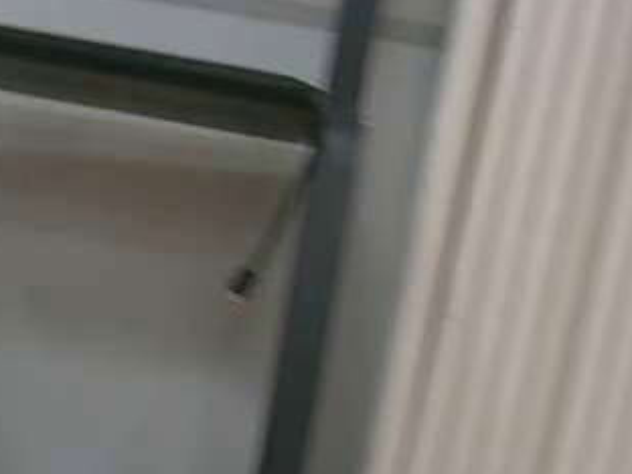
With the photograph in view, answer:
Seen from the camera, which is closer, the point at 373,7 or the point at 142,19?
the point at 373,7

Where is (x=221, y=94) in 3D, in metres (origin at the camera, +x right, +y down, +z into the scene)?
(-0.073, -0.107, 0.610)

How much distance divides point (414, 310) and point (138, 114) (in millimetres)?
344

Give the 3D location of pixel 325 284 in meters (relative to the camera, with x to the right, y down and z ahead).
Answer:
(0.006, 0.039, 0.636)

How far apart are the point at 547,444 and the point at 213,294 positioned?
0.389 m

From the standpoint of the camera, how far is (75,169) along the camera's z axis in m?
0.889

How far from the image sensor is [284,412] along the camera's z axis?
2.063 feet

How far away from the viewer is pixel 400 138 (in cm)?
88.9

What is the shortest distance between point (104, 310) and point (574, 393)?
51.1 cm

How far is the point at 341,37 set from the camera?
772 mm

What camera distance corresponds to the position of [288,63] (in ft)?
2.912

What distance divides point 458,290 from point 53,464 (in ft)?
1.691

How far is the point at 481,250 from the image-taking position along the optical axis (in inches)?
29.34

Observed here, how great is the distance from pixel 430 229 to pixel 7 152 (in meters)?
0.482

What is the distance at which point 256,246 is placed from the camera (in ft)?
2.928

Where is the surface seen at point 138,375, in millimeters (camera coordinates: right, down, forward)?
(-206, 160, 895)

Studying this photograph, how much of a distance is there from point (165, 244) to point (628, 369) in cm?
49.8

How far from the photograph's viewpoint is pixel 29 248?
0.892 m

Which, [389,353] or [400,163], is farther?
[400,163]

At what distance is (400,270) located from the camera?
0.890 meters
